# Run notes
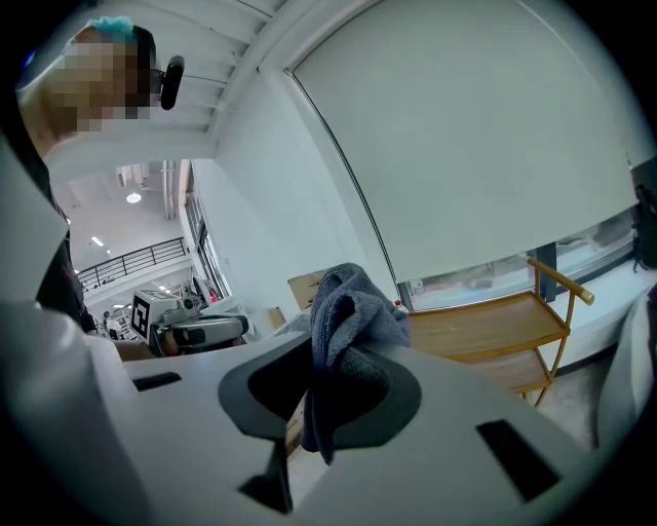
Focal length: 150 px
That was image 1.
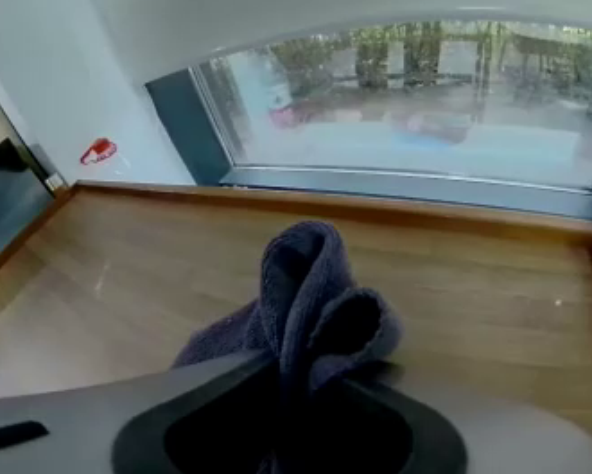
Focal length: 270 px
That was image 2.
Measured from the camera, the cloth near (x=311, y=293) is 9.7 cm away.
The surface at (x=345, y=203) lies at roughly 19.5 cm from the camera.
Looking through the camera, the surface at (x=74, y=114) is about 38.9 cm away.
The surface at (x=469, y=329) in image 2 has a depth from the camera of 12.5 cm.
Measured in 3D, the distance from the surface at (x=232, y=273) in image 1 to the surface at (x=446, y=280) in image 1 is 255.4 cm.
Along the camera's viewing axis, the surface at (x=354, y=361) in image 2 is 8.5 cm out.
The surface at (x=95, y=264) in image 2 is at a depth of 24.3 cm.
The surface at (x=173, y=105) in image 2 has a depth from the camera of 54.5 cm.
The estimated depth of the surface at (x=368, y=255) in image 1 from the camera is 77.4 cm.
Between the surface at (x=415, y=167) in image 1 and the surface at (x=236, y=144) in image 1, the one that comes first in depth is the surface at (x=415, y=167) in image 1.
